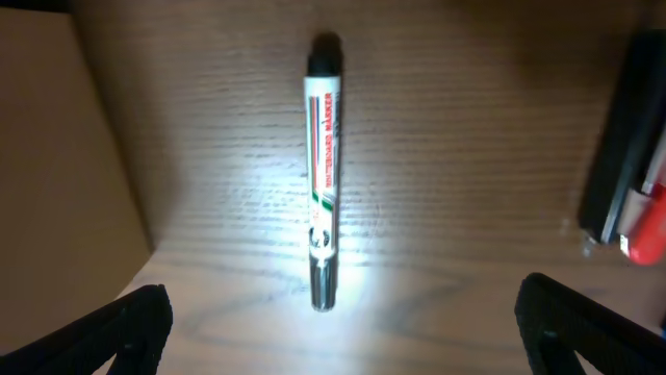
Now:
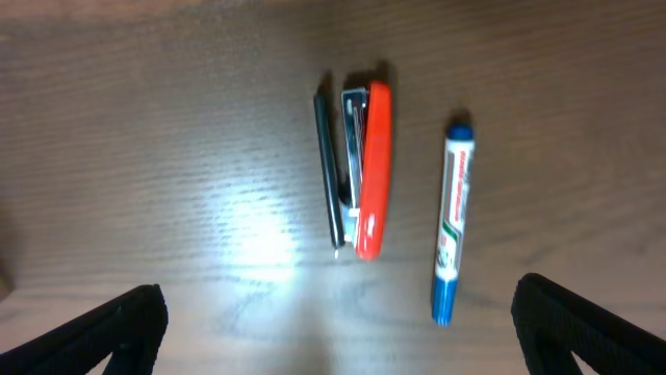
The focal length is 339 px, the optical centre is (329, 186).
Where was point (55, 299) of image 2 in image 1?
[197, 267]
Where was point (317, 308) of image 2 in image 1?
hidden
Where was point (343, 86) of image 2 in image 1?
out of view
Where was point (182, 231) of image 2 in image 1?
[379, 203]
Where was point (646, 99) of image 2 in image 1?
out of view
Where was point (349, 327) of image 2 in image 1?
hidden
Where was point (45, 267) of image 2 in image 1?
[195, 228]
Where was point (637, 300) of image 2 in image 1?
out of view
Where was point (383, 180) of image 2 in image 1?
out of view
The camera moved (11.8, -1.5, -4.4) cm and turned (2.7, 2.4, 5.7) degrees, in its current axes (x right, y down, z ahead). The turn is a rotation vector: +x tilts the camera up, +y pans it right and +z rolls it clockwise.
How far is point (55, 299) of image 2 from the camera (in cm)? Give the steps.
Match in image 1: (197, 267)
Lens distortion: small
With the camera's turn undone = (197, 267) rotated by (-2.7, -2.4, -5.7) degrees = (188, 300)
Parallax in x = 188 − 55 = 133 px
Pixels from centre = 188 − 329 = -141 px
Depth = (focal length × move right − pixels from centre × move ahead) ÷ parallax = (339 × 11.8 − (-141) × (-4.4)) ÷ 133 = (4000.2 − 620.4) ÷ 133 = 3379.8 ÷ 133 = 25.4 cm
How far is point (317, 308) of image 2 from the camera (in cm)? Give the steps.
Match in image 1: hidden, so can't triangulate
Depth ≈ 24.9 cm
